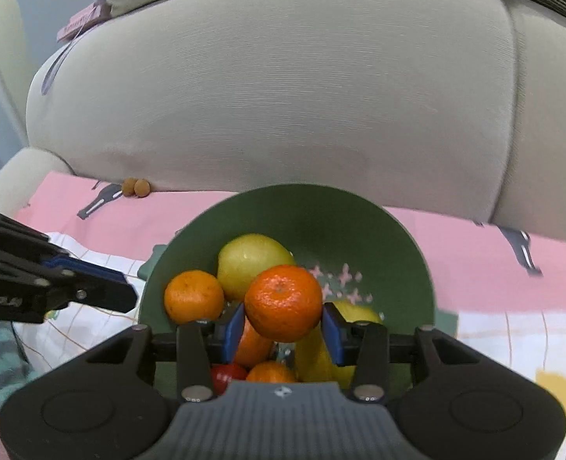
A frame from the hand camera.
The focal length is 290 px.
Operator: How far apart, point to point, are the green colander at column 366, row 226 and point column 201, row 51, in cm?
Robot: 27.7 cm
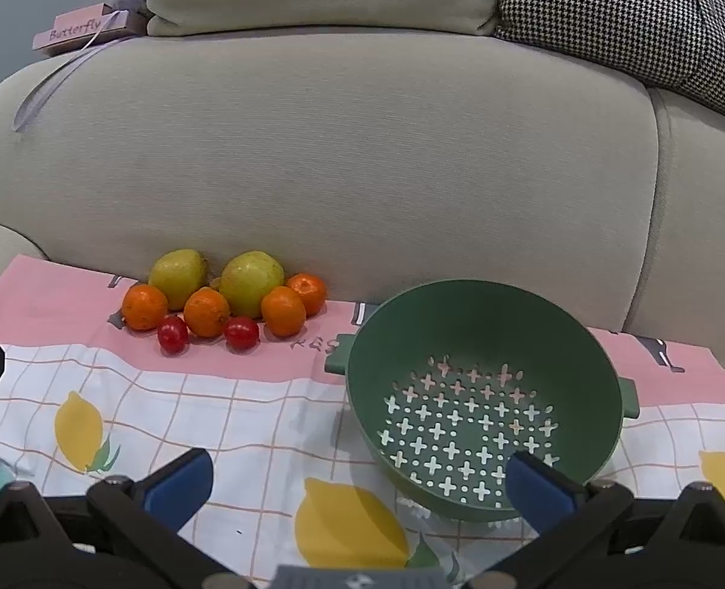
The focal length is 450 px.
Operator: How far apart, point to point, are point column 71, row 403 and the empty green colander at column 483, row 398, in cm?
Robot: 36.3 cm
